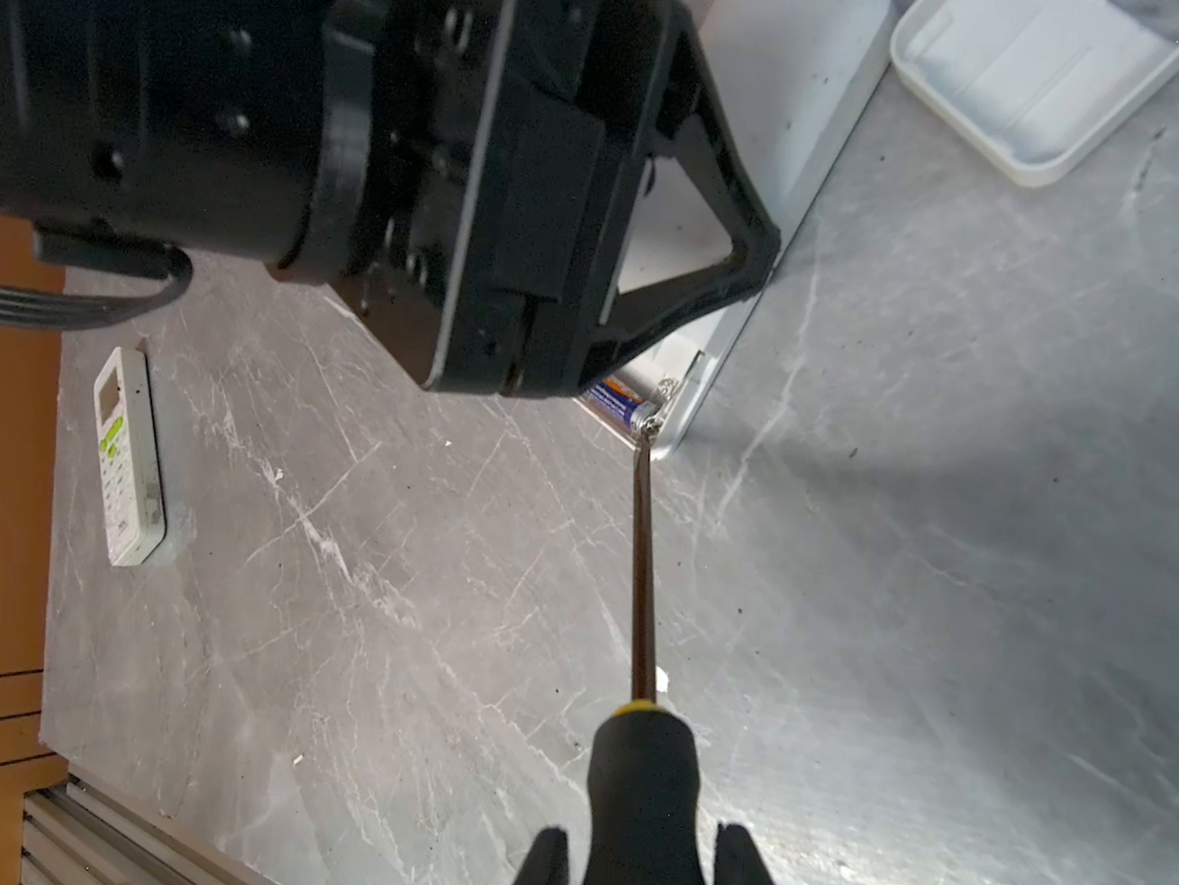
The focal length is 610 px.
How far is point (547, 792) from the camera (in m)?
0.215
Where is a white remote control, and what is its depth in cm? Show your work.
Position in the image: (135, 525)
Edge pixels: (118, 347), (138, 563)
Span in the image = sqrt((138 - 118)^2 + (563 - 347)^2) = 217 px
True span ≈ 14.6 cm
Depth = focal length * true span / span in the image = 610 * 14.6 / 217 = 41.0 cm
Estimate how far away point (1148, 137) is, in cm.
13.1
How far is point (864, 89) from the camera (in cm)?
16.2
